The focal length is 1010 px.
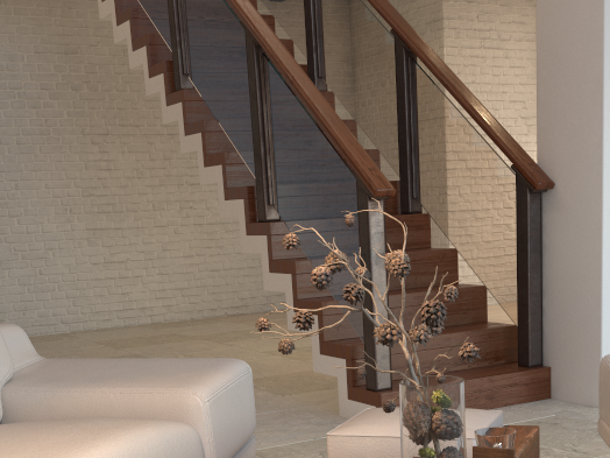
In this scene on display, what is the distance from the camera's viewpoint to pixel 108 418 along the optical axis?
286cm

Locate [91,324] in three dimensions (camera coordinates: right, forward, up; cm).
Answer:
(-196, 949, -88)

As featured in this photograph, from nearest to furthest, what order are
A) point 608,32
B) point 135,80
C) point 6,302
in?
point 608,32
point 6,302
point 135,80

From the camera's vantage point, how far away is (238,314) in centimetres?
1018

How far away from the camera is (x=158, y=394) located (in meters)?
2.98

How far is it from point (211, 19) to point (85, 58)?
390 centimetres

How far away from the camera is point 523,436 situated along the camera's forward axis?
2.63 m

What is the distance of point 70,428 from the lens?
2693mm

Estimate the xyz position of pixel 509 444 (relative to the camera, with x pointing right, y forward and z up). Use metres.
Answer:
(0.44, 2.13, -0.45)

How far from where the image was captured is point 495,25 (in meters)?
9.73

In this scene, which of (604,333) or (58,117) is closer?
(604,333)

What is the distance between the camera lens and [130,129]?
9.72m

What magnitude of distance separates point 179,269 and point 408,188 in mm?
4476

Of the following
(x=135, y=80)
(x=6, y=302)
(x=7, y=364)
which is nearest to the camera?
(x=7, y=364)

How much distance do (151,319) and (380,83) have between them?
4.42m

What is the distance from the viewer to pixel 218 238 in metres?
10.1

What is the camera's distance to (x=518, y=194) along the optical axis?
5.00 m

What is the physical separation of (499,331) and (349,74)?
203cm

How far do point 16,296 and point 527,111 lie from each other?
16.3ft

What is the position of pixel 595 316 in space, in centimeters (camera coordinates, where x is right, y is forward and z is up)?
(134, 467, -39)

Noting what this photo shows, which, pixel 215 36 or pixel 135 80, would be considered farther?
pixel 135 80

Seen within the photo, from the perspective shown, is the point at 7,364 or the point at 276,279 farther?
the point at 276,279

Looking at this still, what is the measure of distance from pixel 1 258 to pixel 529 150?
4.92m
